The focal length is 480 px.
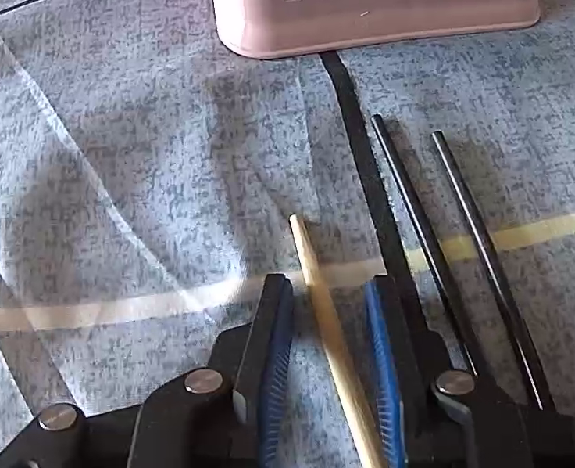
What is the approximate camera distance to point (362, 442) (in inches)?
4.45

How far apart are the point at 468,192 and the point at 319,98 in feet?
0.194

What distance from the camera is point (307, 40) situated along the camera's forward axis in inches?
6.68

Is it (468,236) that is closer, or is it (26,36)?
(468,236)

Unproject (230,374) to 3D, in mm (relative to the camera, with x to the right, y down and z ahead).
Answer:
(-11, 27, 90)

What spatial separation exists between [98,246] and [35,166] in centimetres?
4.1

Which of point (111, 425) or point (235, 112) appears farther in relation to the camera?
point (235, 112)

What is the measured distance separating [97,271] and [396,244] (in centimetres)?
8.7

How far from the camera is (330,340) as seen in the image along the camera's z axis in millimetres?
125

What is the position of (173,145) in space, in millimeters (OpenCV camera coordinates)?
(-37, -28, 151)

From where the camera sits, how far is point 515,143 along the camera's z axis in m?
0.151

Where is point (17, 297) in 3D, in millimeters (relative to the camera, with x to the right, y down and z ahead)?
(-82, 22, 129)

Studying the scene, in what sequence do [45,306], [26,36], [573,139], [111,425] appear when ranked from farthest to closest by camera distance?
[26,36]
[573,139]
[45,306]
[111,425]

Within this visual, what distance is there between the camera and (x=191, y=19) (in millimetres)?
182

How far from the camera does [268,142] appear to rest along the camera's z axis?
0.152 meters

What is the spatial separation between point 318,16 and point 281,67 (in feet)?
0.079

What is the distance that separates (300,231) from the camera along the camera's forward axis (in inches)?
5.44

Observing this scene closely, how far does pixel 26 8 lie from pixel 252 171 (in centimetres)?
14.9

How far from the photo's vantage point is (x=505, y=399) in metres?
0.074

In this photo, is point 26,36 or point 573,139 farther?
point 26,36

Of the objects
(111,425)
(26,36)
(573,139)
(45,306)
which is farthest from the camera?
(26,36)

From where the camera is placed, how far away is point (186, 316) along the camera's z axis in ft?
0.419

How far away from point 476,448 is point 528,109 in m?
0.135
